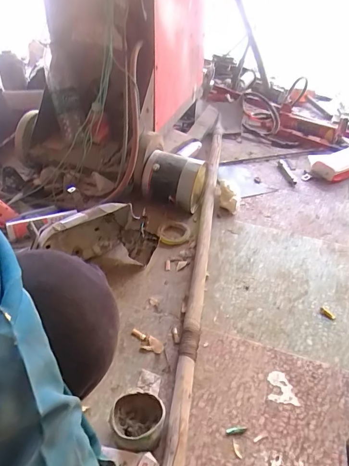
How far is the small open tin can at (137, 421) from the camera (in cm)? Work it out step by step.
Endpoints: (137, 390), (137, 452)
Real size ≈ 10.2 cm
Apparent size = 452 - 390 = 62 px
Focal length ≈ 350 px
Distance = focal length · real size / apparent size = 350 · 10.2 / 62 = 57.6 cm
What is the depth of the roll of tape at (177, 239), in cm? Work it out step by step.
Endpoints: (157, 233), (190, 233)
Real size ≈ 9.5 cm
Apparent size = 190 - 157 = 33 px
Distance = focal length · real size / apparent size = 350 · 9.5 / 33 = 100.8 cm
